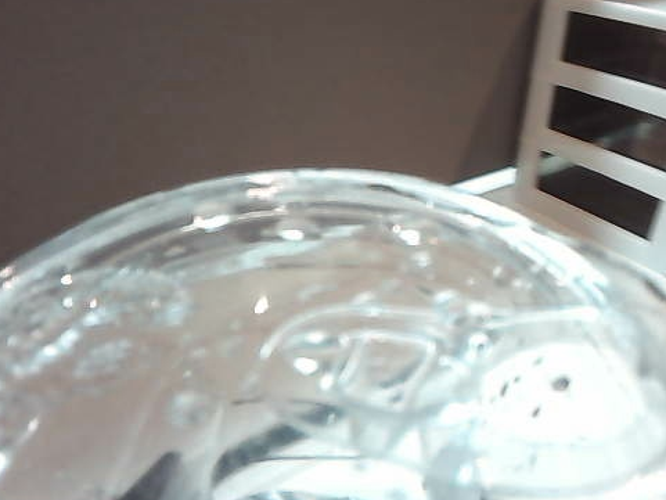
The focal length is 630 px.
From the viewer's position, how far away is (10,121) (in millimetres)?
282

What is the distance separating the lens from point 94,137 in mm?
305

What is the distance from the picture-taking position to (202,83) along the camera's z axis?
32.0 cm

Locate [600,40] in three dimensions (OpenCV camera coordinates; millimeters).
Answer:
(172, -135, 392)

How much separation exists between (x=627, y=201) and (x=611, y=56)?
0.314ft

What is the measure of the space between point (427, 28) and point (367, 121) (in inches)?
2.64

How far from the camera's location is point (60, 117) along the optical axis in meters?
0.29

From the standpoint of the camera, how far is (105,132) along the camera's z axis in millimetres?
307

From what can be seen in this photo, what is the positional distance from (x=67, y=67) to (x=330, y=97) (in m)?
0.14

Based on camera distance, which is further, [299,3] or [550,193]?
[550,193]

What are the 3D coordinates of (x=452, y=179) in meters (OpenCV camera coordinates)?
(0.089, -0.053, 0.461)

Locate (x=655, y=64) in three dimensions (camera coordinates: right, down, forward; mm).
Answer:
(194, -112, 365)

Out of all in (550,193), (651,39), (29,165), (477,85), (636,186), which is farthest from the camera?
(550,193)

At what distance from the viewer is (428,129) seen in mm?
423

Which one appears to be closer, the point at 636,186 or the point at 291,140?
the point at 291,140

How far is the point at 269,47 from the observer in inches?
12.98

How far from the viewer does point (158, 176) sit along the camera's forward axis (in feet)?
1.09

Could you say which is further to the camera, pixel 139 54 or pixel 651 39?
pixel 651 39

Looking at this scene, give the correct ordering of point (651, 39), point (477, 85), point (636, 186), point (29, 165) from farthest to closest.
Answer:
1. point (477, 85)
2. point (636, 186)
3. point (651, 39)
4. point (29, 165)

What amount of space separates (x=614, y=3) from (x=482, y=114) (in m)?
0.11

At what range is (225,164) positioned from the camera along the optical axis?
351mm

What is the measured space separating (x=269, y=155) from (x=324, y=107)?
0.04 metres

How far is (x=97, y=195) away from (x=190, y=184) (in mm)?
47
